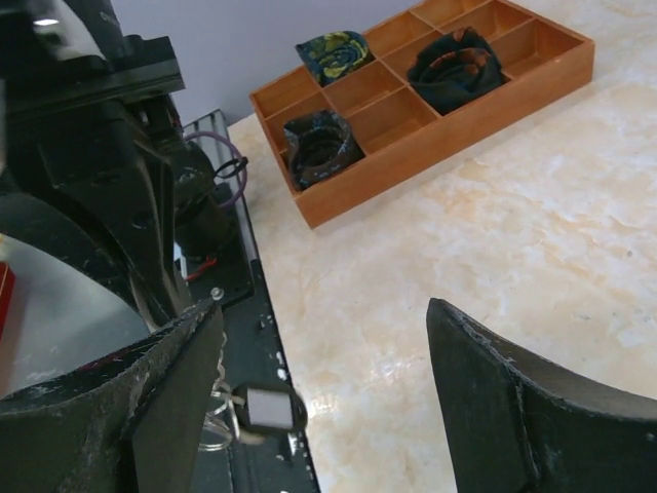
Can you tell how far the point at <568, 344> is from the camera? [millimetres] Leave out the unit. 319
Straight-line distance, the point at <497, 209> to the point at <558, 269>? [millimetres] Leave out the unit. 85
What distance separates the point at <499, 137> from the point at <344, 186>? [millimetres] Leave out the unit. 177
